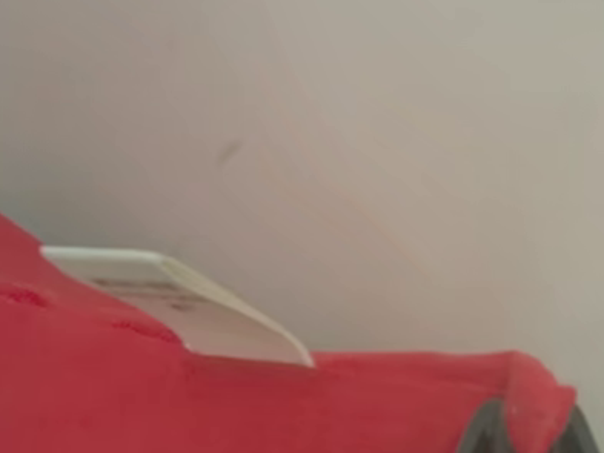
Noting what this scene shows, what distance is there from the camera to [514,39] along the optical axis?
28.9 cm

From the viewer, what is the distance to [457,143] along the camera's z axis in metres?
0.31

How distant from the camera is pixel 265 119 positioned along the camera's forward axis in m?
0.35

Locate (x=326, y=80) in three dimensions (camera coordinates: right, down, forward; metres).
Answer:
(0.012, -0.057, 0.328)

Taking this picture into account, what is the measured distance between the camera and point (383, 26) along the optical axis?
12.21 inches

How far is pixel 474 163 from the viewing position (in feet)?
1.02

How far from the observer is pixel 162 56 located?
14.10 inches

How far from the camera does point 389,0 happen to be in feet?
1.01

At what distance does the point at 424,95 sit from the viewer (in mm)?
311

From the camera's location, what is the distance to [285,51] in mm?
331
